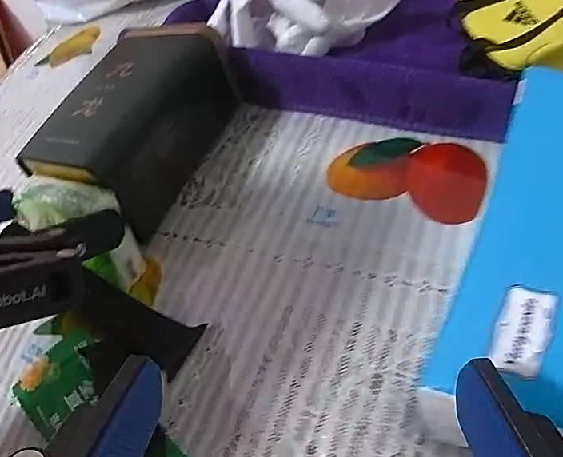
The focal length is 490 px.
1. What's the camera depth reading for the surface at (x=385, y=375)?
around 7.4 in
2. Which is closer: the surface at (x=145, y=415), the surface at (x=390, y=322)?
the surface at (x=145, y=415)
3. What distance is there between the surface at (x=410, y=208) and the surface at (x=105, y=234)?
around 5.6 in
4. Check: the surface at (x=12, y=379) nearer than 20 in to camera? Answer yes or no.
yes
5. Give the 3D distance separating the surface at (x=390, y=322) and the surface at (x=385, y=375).
around 0.9 in
6. How far back from the lens is the surface at (x=365, y=268)?
around 8.7 in
